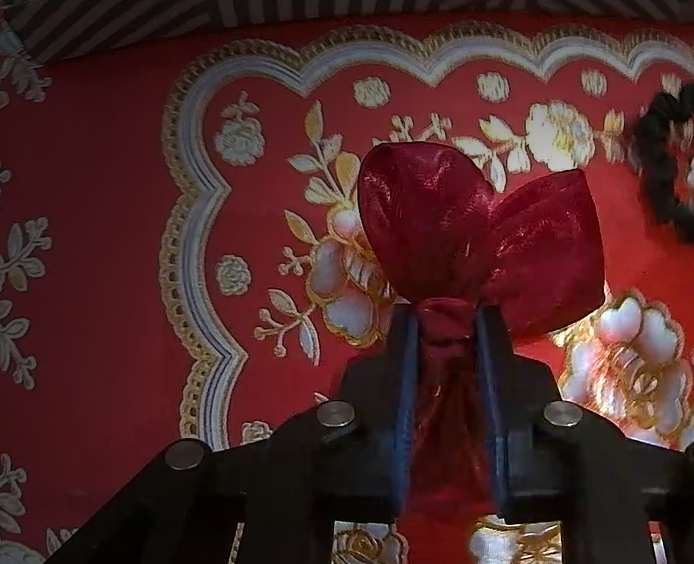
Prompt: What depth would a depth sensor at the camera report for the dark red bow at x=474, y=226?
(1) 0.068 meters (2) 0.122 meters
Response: (2)

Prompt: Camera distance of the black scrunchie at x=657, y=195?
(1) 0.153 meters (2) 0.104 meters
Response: (1)

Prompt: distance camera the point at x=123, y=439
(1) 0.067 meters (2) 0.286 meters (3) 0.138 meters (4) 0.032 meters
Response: (3)

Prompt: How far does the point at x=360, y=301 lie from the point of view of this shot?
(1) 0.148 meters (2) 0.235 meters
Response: (1)

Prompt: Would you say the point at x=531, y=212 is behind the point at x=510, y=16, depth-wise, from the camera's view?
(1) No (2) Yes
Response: (1)

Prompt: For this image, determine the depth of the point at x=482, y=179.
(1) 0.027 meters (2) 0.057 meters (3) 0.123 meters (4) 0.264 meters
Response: (3)

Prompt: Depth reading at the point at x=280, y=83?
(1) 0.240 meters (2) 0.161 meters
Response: (2)

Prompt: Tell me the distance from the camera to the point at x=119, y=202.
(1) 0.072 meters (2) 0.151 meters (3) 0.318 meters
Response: (2)

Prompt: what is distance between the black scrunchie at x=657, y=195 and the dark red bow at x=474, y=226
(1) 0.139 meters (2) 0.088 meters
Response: (2)

